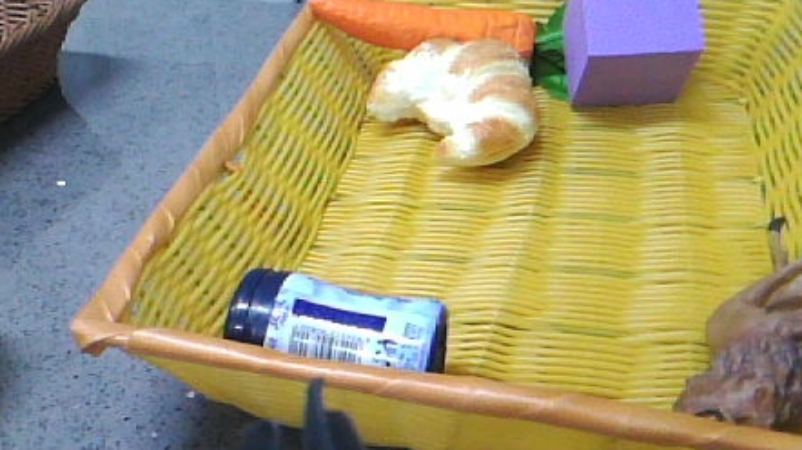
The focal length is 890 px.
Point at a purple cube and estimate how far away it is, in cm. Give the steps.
Pixel: (634, 28)
Opposite edges: (564, 36), (703, 28)
Apparent size = sqrt((703 - 564)**2 + (36 - 28)**2) = 139 px
True size ~ 7.5 cm
Depth = focal length * true size / apparent size = 890 * 7.5 / 139 = 48.0 cm
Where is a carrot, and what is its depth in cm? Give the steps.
Pixel: (383, 22)
Opposite edges: (317, 17), (534, 36)
Apparent size = sqrt((534 - 317)**2 + (36 - 17)**2) = 218 px
True size ~ 13.1 cm
Depth = focal length * true size / apparent size = 890 * 13.1 / 218 = 53.5 cm
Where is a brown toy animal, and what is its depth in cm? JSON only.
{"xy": [770, 345], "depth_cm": 30.6}
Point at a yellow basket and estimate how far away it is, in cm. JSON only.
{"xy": [581, 258], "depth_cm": 42.1}
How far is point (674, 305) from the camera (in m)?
0.386
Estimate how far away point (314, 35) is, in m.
0.524
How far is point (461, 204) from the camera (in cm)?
46.9
